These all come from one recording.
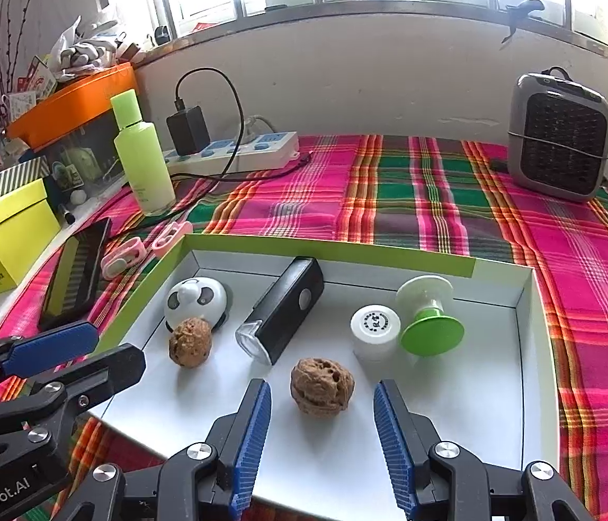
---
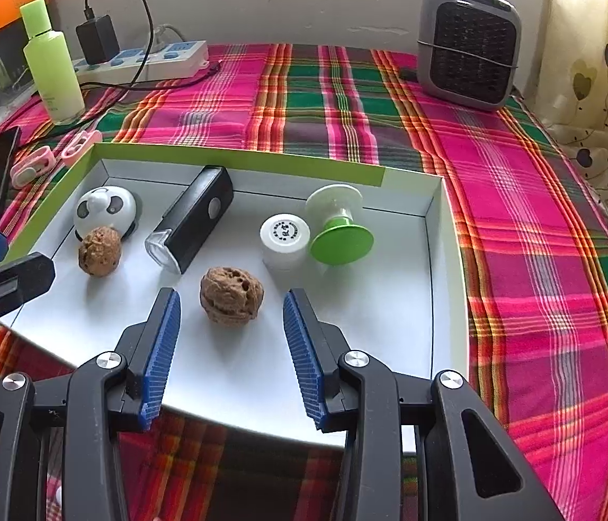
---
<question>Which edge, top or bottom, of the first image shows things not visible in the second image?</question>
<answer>Top.</answer>
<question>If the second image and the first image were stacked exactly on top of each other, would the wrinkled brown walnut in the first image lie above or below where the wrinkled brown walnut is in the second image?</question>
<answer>Below.</answer>
